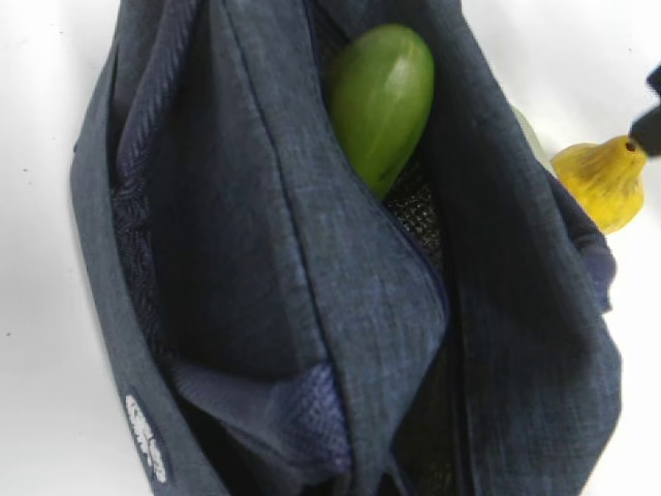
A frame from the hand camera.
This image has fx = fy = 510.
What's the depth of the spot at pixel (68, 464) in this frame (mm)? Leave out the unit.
251
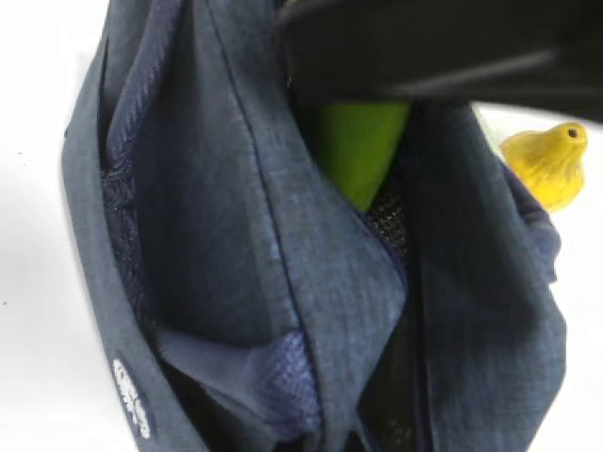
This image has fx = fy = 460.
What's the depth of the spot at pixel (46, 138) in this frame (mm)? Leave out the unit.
286
